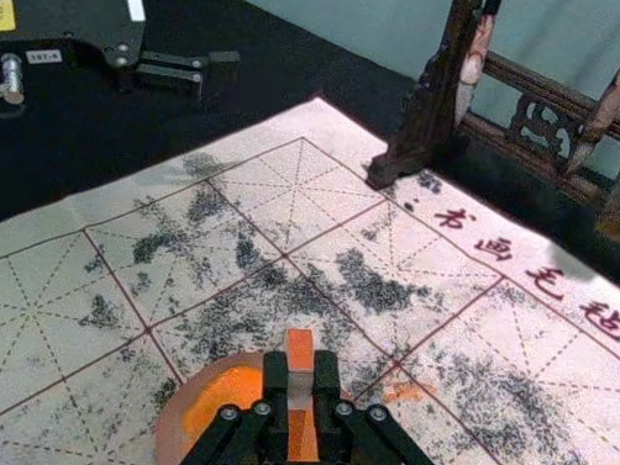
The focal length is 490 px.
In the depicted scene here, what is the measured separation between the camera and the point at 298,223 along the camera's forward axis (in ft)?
1.13

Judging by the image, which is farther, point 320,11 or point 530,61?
point 320,11

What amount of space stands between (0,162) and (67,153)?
0.05m

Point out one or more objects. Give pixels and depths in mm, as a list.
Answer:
- small orange-ended block (300,345): 154 mm

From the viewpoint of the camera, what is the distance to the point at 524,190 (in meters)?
0.38

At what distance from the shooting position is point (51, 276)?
29.4cm

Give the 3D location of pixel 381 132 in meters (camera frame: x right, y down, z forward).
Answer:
(0.062, -0.088, 0.430)

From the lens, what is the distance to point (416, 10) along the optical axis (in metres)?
0.47

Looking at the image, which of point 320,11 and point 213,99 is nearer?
point 213,99

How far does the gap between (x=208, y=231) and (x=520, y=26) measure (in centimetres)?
30.3

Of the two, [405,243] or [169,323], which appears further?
[405,243]

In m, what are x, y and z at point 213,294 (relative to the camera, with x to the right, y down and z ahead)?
(-0.059, 0.038, 0.296)

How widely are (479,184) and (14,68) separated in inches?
12.81

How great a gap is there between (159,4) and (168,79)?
43.8cm

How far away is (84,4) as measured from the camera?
0.27m

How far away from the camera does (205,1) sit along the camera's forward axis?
25.10 inches

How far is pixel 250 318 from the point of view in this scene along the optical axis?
28.6 cm

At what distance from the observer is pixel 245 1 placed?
2.110 feet
